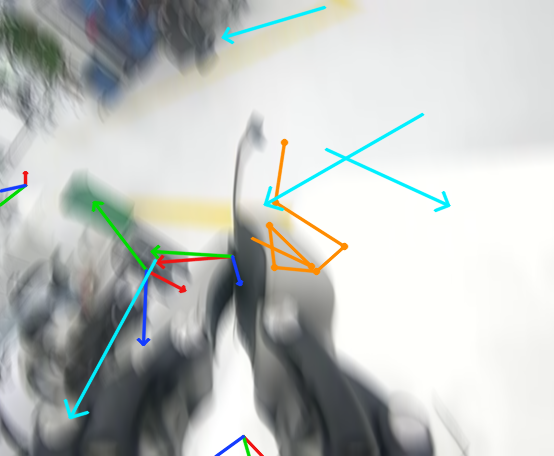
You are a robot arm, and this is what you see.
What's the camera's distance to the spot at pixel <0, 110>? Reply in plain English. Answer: It's about 534 cm away.
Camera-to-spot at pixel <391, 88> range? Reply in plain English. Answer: Somewhere near 167 cm.
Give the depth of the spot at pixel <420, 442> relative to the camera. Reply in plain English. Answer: 7 cm, roughly.
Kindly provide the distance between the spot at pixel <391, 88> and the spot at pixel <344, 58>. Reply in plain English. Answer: approx 47 cm
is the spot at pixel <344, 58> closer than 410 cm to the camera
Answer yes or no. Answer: yes
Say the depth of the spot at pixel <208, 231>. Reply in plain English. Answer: Approximately 190 cm.
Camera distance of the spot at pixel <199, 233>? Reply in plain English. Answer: I'd say 193 cm.
